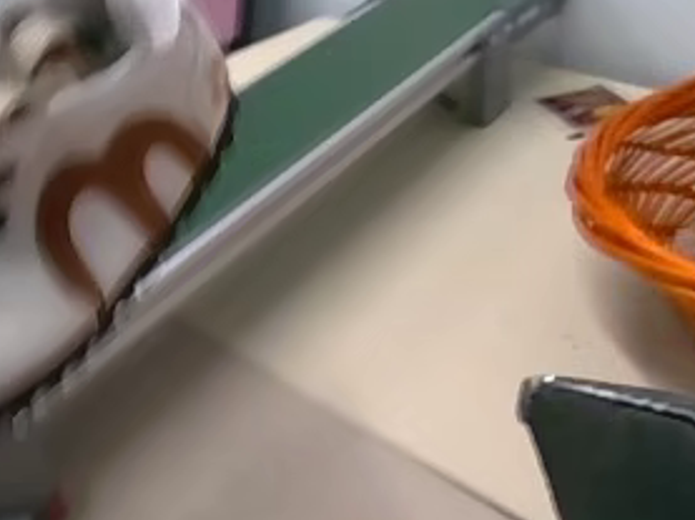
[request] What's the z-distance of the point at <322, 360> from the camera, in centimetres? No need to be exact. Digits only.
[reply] 47
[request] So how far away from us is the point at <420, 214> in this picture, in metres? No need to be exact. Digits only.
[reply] 0.58
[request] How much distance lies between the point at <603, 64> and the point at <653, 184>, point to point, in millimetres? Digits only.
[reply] 246
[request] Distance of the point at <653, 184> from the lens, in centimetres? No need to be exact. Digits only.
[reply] 51
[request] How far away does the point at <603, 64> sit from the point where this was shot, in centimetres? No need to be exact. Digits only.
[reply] 74
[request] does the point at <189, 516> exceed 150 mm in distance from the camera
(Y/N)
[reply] Y
